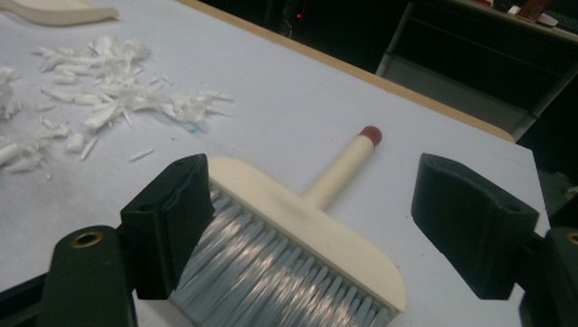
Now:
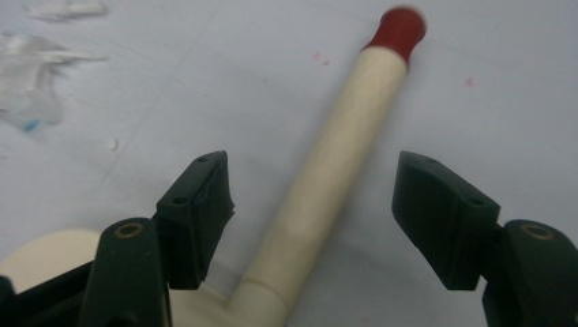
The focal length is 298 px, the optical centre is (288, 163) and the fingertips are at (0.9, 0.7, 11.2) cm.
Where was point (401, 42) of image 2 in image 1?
[372, 137]
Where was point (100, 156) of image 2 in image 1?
[226, 149]
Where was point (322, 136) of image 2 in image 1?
[336, 161]
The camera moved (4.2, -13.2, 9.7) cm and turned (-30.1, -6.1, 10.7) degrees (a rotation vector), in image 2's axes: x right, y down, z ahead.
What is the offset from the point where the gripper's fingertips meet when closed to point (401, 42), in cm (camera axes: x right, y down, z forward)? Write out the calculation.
In image 1: (372, 137)
Lens distortion: small
Corrected for the turn = (372, 137) rotated by (30.1, 6.1, -10.7) degrees = (407, -77)
Disparity in y = -77 − 42 = -119 px
Pixels from centre = -77 − 163 = -240 px
Depth = (focal length × move down − pixels from centre × move ahead) ÷ disparity = (298 × (-13.2) − (-240) × 9.7) ÷ (-119) = (-3933.6 − (-2328)) ÷ (-119) = -1605.6 ÷ (-119) = 13.5 cm
Right of the camera = (x − centre x) × depth ÷ focal length = (401 − 288) × 13.5 ÷ 298 = 5.1 cm
Down from the camera = (y − centre y) × depth ÷ focal length = (42 − 163) × 13.5 ÷ 298 = -5.5 cm
Offset = (right, down, depth) − fingertips = (5.1, -5.5, 13.5) − (0.9, 0.7, 11.2) = (4.2, -6.2, 2.3) cm
Would the fingertips close on that exact spot? no
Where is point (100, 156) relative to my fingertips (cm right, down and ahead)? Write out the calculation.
In image 1: (226, 149)
Lens distortion: small
Corrected for the turn = (226, 149) rotated by (30.1, 6.1, -10.7) degrees = (233, -14)
Disparity in y = -14 − 156 = -170 px
Pixels from centre = -14 − 163 = -177 px
Depth = (focal length × move down − pixels from centre × move ahead) ÷ disparity = (298 × (-13.2) − (-177) × 9.7) ÷ (-170) = (-3933.6 − (-1716.9)) ÷ (-170) = -2216.7 ÷ (-170) = 13.0 cm
Right of the camera = (x − centre x) × depth ÷ focal length = (100 − 288) × 13.0 ÷ 298 = -8.2 cm
Down from the camera = (y − centre y) × depth ÷ focal length = (156 − 163) × 13.0 ÷ 298 = -0.3 cm
Offset = (right, down, depth) − fingertips = (-8.2, -0.3, 13.0) − (0.9, 0.7, 11.2) = (-9.1, -1.0, 1.8) cm
Would the fingertips close on that exact spot? no
